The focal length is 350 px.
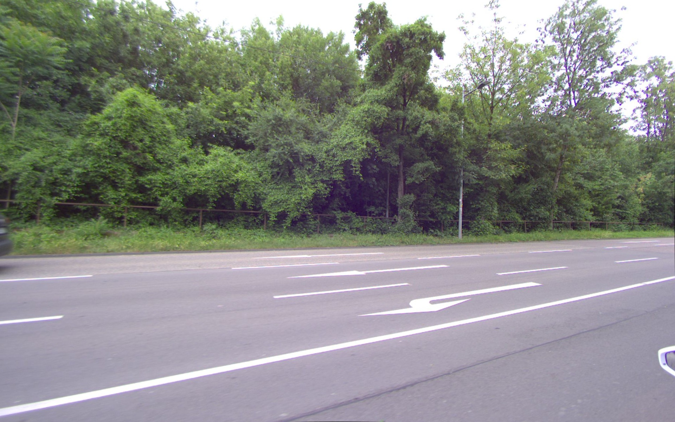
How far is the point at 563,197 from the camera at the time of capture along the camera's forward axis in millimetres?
27156

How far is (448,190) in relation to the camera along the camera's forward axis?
1938 cm

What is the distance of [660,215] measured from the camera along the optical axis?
3187cm

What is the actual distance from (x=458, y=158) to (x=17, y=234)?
16.4 meters

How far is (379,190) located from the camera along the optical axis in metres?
18.4

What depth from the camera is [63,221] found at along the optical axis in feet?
26.3

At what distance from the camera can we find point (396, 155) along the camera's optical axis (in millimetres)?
16195

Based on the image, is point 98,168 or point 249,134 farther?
point 249,134

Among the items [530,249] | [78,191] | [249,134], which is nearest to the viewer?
[78,191]

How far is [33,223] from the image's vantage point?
738 centimetres

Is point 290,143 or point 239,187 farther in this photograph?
point 290,143

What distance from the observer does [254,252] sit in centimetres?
1136

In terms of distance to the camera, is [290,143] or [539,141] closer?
[290,143]

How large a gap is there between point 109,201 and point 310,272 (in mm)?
8344

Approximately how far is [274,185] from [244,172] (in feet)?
5.29

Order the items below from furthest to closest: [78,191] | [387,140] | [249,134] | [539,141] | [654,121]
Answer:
1. [654,121]
2. [539,141]
3. [249,134]
4. [387,140]
5. [78,191]

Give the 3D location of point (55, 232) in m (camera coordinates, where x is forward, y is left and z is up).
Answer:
(7.67, 6.30, -0.40)

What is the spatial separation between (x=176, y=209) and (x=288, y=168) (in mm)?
5111

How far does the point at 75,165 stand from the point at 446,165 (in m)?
18.2

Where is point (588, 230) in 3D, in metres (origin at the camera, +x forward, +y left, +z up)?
(23.58, -16.90, -1.13)

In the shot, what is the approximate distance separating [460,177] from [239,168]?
11.3 metres

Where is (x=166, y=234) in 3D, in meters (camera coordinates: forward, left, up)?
(12.06, 6.07, -0.69)

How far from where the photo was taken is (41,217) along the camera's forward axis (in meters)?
7.46
